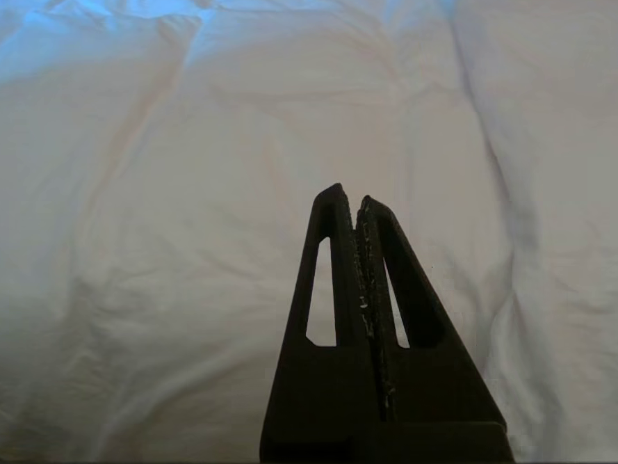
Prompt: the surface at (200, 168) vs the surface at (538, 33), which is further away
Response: surface at (538, 33)

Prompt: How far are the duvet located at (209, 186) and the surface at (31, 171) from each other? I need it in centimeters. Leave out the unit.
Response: 20.6

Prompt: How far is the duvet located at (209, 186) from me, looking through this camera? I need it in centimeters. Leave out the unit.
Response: 46.8

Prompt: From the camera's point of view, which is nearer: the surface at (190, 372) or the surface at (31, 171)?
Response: surface at (190, 372)

